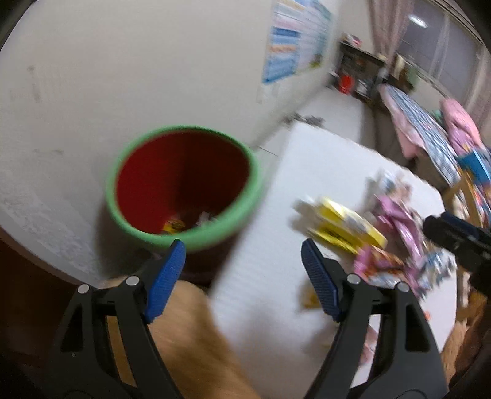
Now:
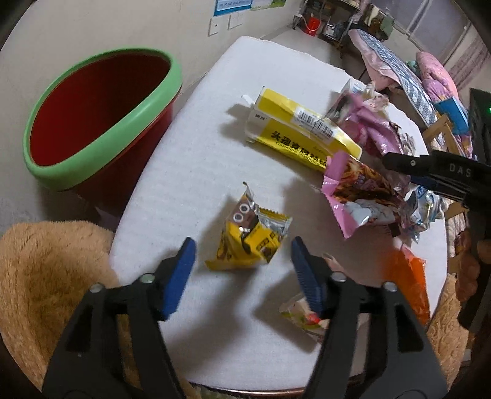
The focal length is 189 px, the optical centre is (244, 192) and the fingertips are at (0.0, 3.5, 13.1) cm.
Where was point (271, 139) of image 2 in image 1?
[325, 234]
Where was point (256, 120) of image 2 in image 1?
[316, 221]
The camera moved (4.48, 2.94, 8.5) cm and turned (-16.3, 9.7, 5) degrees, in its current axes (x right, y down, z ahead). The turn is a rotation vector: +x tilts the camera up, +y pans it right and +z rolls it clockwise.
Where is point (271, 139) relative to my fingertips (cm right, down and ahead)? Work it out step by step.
Match in image 1: (325, 234)
Lens distortion: too large to triangulate
Estimated depth ≈ 18.1 cm
Right of the camera ≈ 2.7 cm
Down from the camera ≈ -5.3 cm
Offset = (right, down, depth) - fingertips = (2.7, -5.3, 18.1) - (0.0, 3.5, 13.1) = (2.7, -8.8, 5.0) cm
Between the fingers? no
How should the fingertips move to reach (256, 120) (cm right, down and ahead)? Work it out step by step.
Match in image 1: (316, 221)
Lens distortion: too large to triangulate
Estimated depth ≈ 17.5 cm
Right of the camera ≈ 1.2 cm
Down from the camera ≈ -7.0 cm
Offset = (right, down, depth) - fingertips = (1.2, -7.0, 17.5) - (0.0, 3.5, 13.1) = (1.2, -10.5, 4.4) cm
Between the fingers? no
